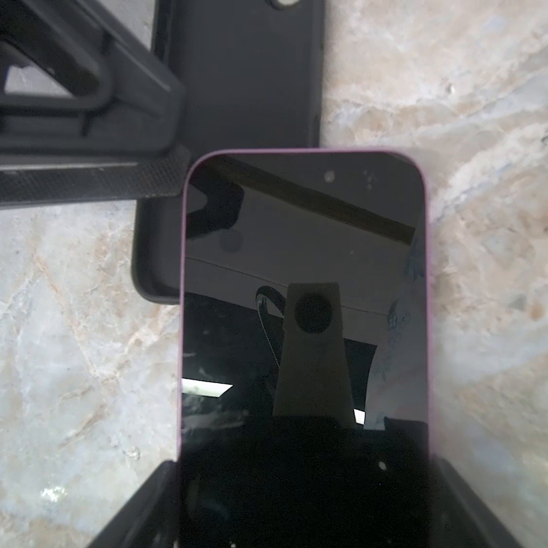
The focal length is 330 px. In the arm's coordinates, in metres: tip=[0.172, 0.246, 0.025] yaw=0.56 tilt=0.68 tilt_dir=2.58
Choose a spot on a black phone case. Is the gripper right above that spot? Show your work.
Black phone case: at (241, 49)
Spot straight below the gripper: (299, 480)
Offset right in the image ≈ -0.027 m
Offset up in the image ≈ 0.145 m
Image right, in the arm's axes = (cos(yaw), sin(yaw)) = (cos(0.56), sin(0.56)) = (0.847, 0.531)
Image up, in the arm's axes = (-sin(yaw), cos(yaw)) = (-0.531, 0.847)
Move = offset right * image right + offset up * image up = -0.027 * (0.847, 0.531) + 0.145 * (-0.531, 0.847) = (-0.100, 0.108) m
New position = tip + move = (0.172, 0.246) + (-0.100, 0.108) = (0.072, 0.354) m
Distance to move = sqrt((-0.100)^2 + 0.108^2) = 0.147 m
Lined up (within 0.02 m)? 0.147 >= 0.02, so no
